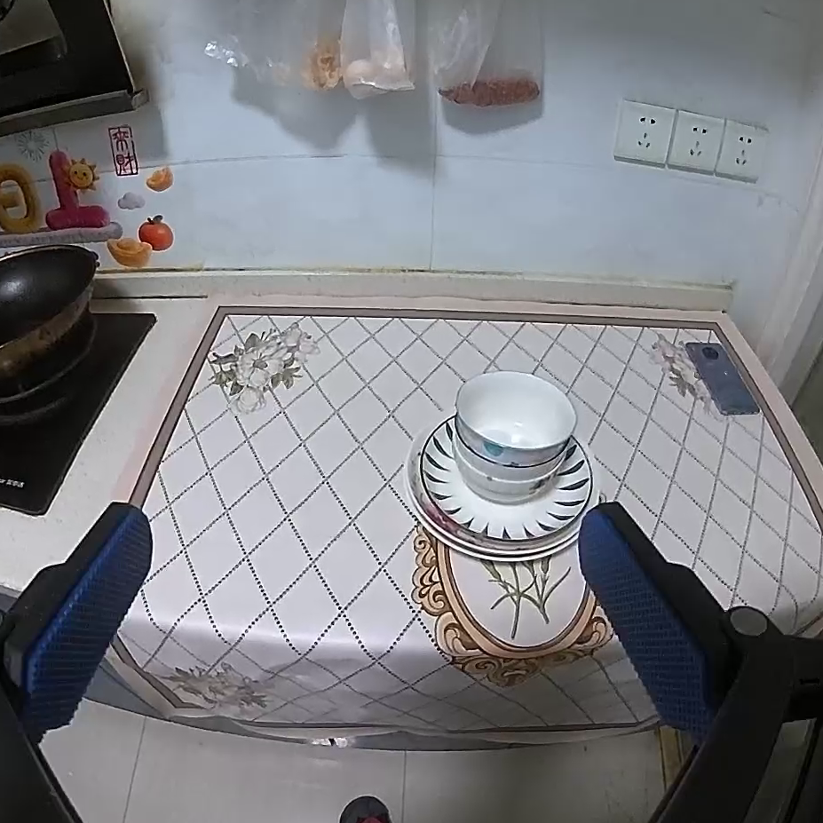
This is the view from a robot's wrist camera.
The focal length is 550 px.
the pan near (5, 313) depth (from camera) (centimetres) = 73.3
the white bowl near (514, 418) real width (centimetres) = 11.4
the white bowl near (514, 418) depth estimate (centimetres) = 52.7
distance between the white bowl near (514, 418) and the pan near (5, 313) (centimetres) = 76.1
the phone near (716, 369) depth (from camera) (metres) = 0.695
